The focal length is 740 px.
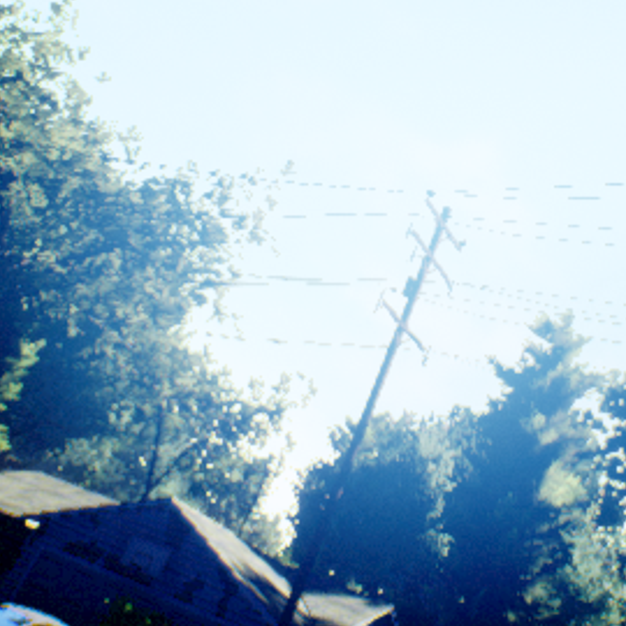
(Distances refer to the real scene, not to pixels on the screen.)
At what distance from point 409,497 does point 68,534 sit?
35.3 meters

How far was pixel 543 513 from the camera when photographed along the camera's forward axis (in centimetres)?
4179

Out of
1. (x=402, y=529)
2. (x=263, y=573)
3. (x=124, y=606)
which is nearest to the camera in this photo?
(x=124, y=606)

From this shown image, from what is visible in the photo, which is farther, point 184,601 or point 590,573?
point 590,573

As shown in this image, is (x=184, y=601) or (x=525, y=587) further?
(x=525, y=587)

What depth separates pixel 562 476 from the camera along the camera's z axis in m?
41.6

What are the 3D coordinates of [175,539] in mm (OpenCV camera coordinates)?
(-4421, 7531, 29535)

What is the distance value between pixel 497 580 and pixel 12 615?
83.4 ft

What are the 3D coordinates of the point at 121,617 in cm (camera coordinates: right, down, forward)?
(-370, 607, 1809)

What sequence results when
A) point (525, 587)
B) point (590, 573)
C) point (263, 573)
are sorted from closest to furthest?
1. point (263, 573)
2. point (525, 587)
3. point (590, 573)

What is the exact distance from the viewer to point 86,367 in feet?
253

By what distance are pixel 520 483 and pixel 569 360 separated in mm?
7833

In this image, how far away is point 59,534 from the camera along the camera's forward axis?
31398mm

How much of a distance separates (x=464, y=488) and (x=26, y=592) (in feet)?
73.5

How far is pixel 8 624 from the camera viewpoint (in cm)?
2190

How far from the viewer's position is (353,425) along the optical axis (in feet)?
248

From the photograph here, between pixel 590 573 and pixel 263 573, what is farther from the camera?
pixel 590 573

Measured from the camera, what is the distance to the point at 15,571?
1234 inches

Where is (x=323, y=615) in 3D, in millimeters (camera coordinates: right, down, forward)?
(857, 11382, 32328)

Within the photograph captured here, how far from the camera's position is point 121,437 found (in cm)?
8144

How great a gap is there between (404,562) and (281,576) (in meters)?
28.0

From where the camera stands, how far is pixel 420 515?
59.6 m

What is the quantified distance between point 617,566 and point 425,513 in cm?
3238
